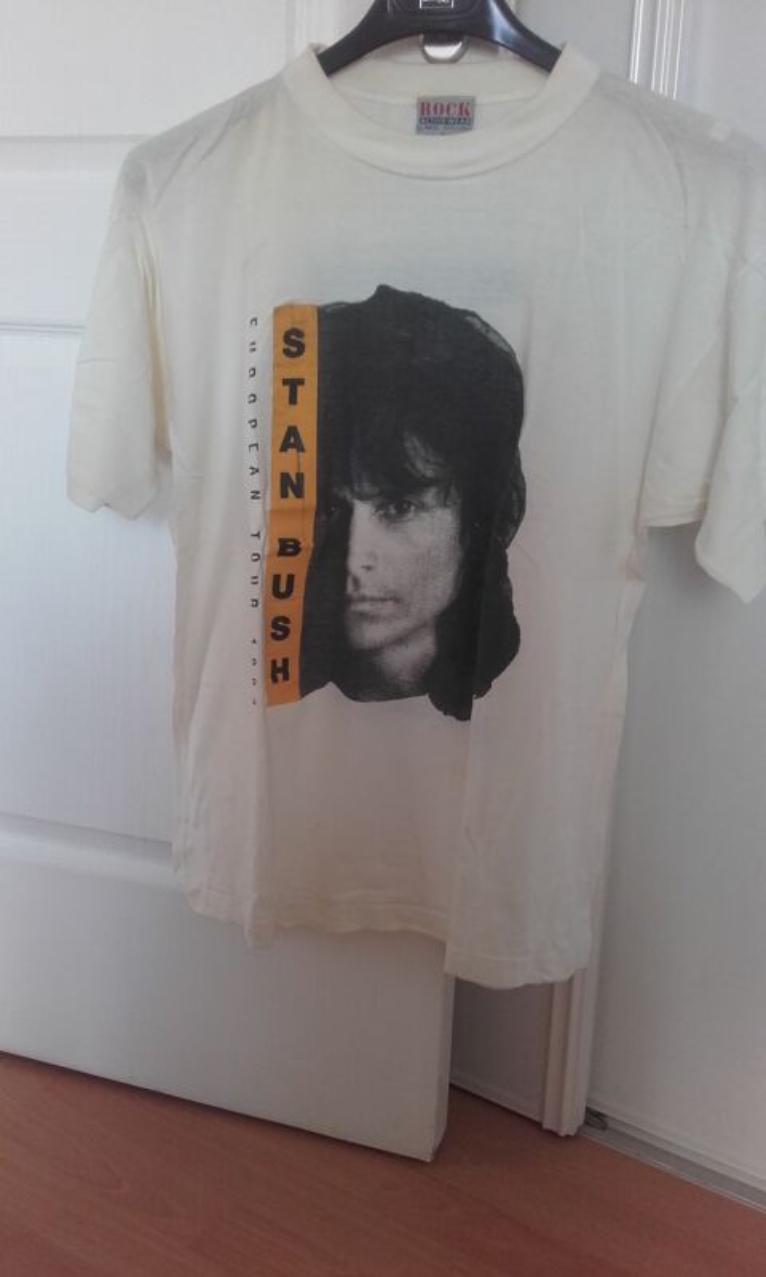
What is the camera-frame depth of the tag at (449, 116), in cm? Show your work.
Edges: (416, 116), (475, 116)
Physical size across the line of sight: about 4.2 cm
Apparent size = 475 - 416 = 59 px
Focal length: about 1070 px
Depth = focal length * physical size / apparent size = 1070 * 4.2 / 59 = 76.2 cm
